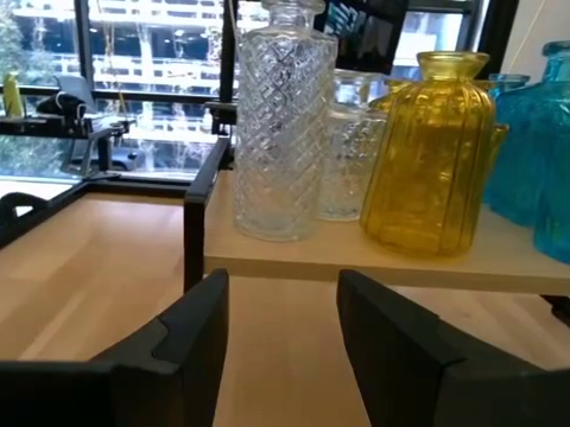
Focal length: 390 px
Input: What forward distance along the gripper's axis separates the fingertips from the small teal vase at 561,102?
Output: Projected onto the approach axis, the distance from the fingertips to the small teal vase at 561,102 comes to 6.7 inches.
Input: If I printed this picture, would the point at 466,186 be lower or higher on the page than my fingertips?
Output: In the picture, the point at 466,186 appears higher than the fingertips.
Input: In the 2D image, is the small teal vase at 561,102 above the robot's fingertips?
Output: Yes.
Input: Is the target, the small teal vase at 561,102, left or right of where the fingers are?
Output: Relative to the gripper, the small teal vase at 561,102 is on the right.
